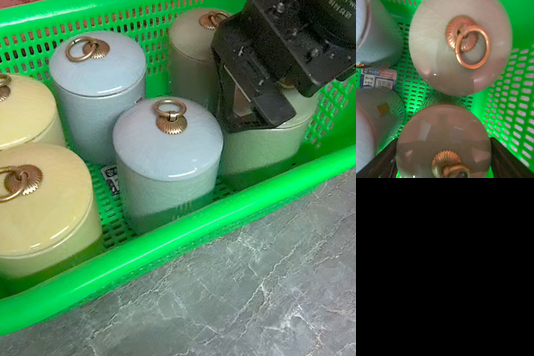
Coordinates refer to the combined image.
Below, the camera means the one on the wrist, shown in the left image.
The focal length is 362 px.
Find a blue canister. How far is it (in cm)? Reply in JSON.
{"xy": [164, 159], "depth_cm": 24.1}
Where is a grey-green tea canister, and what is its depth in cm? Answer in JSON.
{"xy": [266, 146], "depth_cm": 29.1}
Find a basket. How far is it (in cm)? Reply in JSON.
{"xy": [65, 304], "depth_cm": 18.1}
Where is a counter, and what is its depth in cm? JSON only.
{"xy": [344, 295], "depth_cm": 29.8}
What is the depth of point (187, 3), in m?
0.387
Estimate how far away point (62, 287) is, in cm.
18.1
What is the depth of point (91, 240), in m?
0.242
